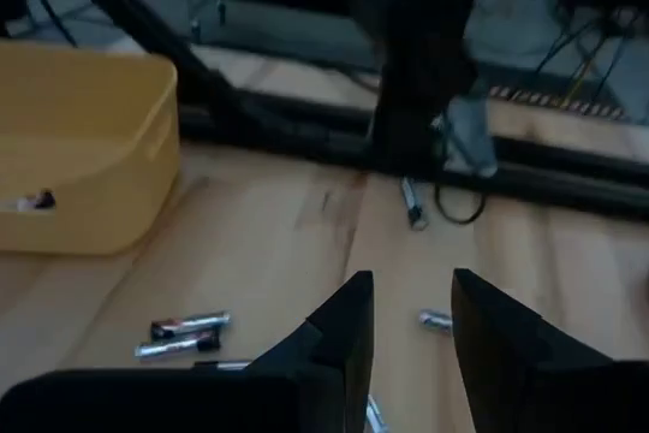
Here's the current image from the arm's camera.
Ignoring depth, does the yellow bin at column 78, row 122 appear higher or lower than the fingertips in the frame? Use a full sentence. In the frame, the yellow bin at column 78, row 122 appears higher than the fingertips.
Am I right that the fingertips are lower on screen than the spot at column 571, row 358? No.
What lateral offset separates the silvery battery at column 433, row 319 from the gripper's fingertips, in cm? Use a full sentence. The sideways correction needed to align the end effector with the silvery battery at column 433, row 319 is 3.1 cm to the right.
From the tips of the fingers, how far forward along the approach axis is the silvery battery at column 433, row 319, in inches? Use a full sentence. Counting only the direction the gripper points, the silvery battery at column 433, row 319 is ahead of the jaw tips by 4.4 in.
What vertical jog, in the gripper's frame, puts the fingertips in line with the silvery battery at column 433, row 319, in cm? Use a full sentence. For the arm to point straight at the silvery battery at column 433, row 319, its up/down shift in the gripper frame is 8.9 cm down.
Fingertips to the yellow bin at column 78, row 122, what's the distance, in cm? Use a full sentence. Measured from the fingertips, the yellow bin at column 78, row 122 is 33.5 cm away.
